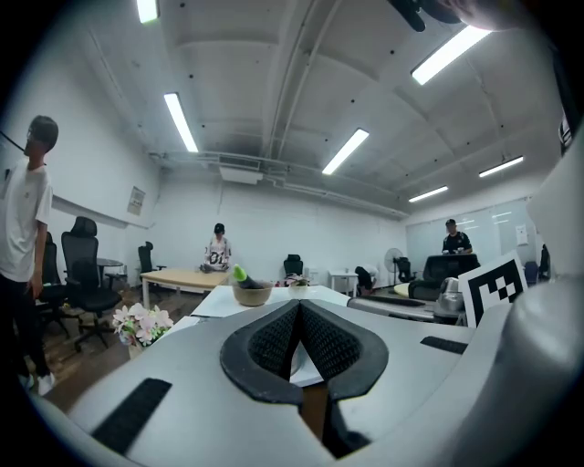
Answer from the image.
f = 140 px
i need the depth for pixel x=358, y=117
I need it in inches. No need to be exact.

81 in

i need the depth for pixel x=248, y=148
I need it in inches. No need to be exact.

115 in

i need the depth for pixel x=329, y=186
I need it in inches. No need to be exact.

162 in

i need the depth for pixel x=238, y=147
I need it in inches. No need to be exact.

112 in

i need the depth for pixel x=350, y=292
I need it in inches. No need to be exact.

139 in

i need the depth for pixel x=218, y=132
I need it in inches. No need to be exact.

92 in

